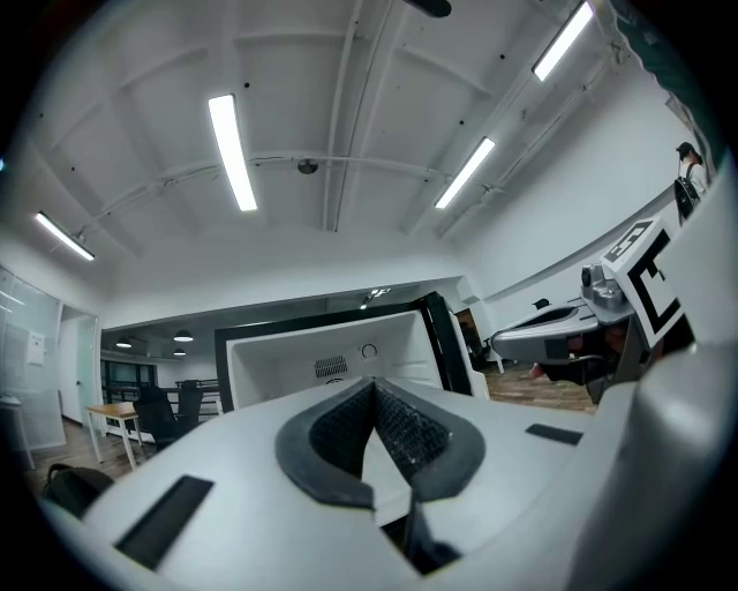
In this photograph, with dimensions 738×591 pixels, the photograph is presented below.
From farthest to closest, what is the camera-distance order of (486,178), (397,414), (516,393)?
(486,178) → (516,393) → (397,414)

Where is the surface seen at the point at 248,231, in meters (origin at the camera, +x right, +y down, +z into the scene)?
(-2.110, -1.094, 2.583)

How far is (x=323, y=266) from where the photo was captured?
112.10 inches

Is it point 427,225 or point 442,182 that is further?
point 427,225

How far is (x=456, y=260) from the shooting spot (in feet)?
12.675

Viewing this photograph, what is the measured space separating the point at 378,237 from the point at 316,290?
63.74 inches

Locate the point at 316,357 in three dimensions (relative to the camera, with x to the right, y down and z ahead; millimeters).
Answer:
(-146, 175, 454)

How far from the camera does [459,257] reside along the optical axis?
392.5 centimetres

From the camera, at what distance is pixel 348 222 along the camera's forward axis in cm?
312.3

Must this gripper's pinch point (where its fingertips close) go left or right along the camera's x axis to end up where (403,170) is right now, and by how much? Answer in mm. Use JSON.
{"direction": "right", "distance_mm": 501}

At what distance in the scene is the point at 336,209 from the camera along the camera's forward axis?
260.6 centimetres

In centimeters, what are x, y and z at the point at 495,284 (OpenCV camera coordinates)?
(265.6, -20.1, 320.8)

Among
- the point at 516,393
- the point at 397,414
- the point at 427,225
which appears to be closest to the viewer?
the point at 397,414

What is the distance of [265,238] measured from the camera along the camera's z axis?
2.653 meters

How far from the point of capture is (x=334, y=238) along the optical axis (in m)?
3.053

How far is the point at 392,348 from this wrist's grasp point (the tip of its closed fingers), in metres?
0.374

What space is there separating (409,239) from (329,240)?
5.592 feet

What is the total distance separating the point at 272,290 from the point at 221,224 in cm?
154.2

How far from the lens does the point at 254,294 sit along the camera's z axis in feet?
7.804

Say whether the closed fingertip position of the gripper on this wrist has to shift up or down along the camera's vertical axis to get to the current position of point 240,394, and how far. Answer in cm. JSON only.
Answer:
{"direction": "down", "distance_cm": 10.9}

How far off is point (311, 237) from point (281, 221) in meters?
0.618

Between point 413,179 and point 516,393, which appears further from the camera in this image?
point 413,179

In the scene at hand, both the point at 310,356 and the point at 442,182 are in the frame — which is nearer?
the point at 310,356

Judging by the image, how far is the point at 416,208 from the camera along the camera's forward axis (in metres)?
3.065

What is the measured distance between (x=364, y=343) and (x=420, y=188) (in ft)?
10.047

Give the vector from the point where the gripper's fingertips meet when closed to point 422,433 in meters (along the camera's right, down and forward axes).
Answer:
(0.014, 0.005, -0.050)

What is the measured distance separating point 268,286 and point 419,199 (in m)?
3.009
